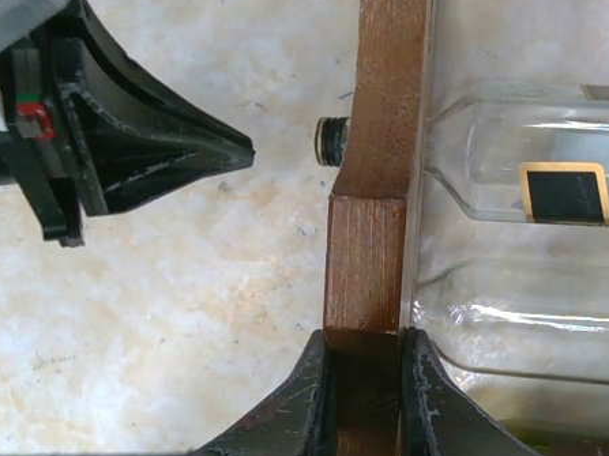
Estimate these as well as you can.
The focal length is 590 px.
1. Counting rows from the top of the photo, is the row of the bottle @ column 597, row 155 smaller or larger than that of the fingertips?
Smaller
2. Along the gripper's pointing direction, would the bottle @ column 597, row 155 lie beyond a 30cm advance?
No
